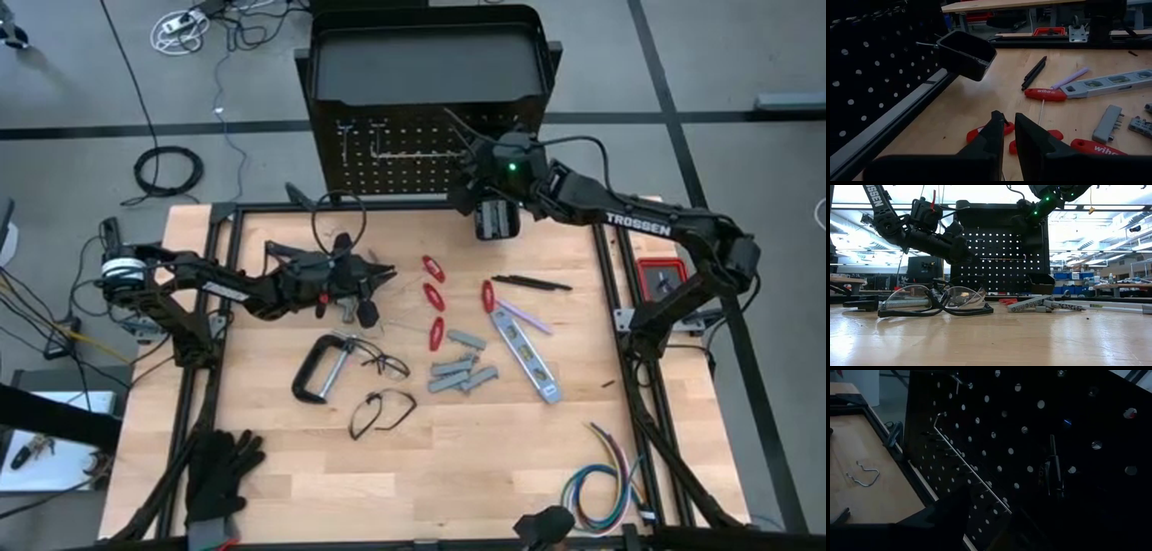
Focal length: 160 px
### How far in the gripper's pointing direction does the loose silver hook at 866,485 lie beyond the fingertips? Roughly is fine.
21 centimetres

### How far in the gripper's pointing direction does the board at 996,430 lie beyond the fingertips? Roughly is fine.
12 centimetres

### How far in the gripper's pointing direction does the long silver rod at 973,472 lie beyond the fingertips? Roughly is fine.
15 centimetres

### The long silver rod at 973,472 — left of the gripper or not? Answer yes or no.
yes

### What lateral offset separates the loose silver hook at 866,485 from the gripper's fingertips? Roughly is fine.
left: 29 centimetres

